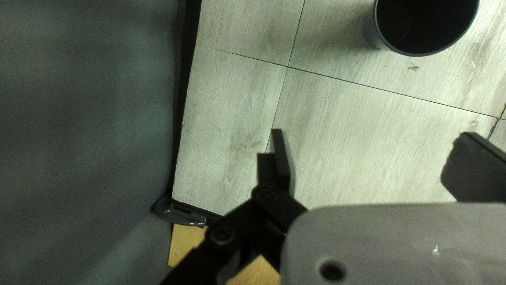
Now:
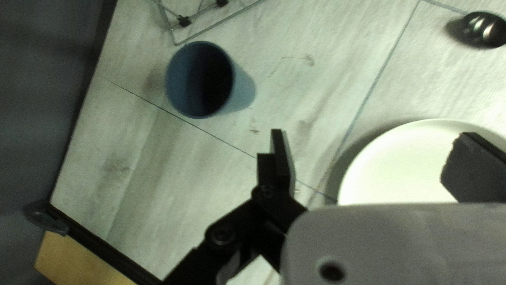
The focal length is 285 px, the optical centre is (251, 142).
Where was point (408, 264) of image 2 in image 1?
on the gripper
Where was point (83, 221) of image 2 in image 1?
[216, 208]
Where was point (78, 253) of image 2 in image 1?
hidden
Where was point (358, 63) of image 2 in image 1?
out of view
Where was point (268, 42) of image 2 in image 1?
out of view
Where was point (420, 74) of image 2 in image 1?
out of view
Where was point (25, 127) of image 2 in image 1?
[145, 122]
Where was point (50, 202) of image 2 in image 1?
[173, 197]
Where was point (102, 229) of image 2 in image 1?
hidden
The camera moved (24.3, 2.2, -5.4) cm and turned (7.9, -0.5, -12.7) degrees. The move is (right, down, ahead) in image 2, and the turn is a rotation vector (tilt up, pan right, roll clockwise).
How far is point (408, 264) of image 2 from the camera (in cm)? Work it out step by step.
Same point in image 1: it moves with the camera, so can't triangulate
Depth by eye ≈ 6.5 cm
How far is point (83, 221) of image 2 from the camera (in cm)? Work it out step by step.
Same point in image 1: (216, 208)
Lens distortion: small
Without the rotation = (216, 208) rotated by (-7.9, 0.5, 12.7) degrees = (198, 241)
Parallax in x = 198 − 83 = 115 px
Pixels from centre = 198 − 251 = -53 px
Depth = (focal length × move right − pixels from centre × move ahead) / parallax = (285 × 24.3 − (-53) × (-5.4)) / 115 = (6925.5 − 286.2) / 115 = 6639.3 / 115 = 57.7 cm
